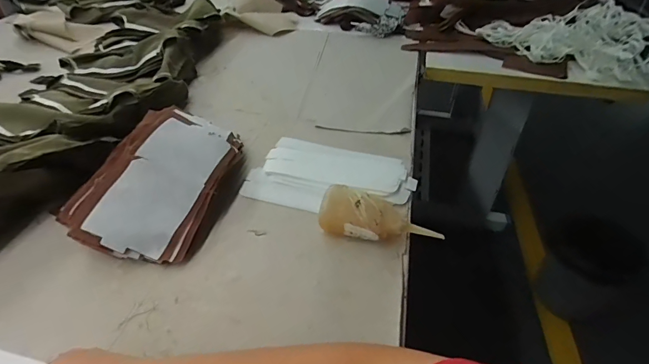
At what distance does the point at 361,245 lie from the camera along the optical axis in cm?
53.7

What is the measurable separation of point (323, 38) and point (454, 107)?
1.339 meters

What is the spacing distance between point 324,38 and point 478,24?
46.6 cm

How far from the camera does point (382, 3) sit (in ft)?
4.201

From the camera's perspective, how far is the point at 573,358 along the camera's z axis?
4.160 ft

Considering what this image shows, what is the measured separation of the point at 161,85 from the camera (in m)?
0.758

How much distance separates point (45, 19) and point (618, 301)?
2004 millimetres

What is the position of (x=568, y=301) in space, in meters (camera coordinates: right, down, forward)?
(0.891, 0.438, 1.428)

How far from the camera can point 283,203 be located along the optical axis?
24.12 inches

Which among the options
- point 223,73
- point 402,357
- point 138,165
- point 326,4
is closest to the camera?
point 402,357

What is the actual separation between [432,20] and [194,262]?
1.066 metres

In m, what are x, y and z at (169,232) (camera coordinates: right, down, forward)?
(-0.207, 0.067, 0.521)

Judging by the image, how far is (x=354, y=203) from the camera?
1.719 ft

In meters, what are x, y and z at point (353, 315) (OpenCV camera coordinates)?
(0.033, 0.154, 0.451)

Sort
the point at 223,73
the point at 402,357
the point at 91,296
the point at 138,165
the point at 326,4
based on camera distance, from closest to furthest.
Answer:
the point at 402,357 < the point at 91,296 < the point at 138,165 < the point at 223,73 < the point at 326,4

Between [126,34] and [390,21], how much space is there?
762mm

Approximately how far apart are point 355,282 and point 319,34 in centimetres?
93.6

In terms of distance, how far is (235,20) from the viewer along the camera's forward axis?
1.207 metres

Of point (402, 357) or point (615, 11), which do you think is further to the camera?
point (615, 11)

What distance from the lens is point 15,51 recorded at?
1.048 metres

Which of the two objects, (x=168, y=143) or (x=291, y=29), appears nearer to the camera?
(x=168, y=143)

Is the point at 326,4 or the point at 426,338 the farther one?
the point at 326,4

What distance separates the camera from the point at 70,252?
522 millimetres
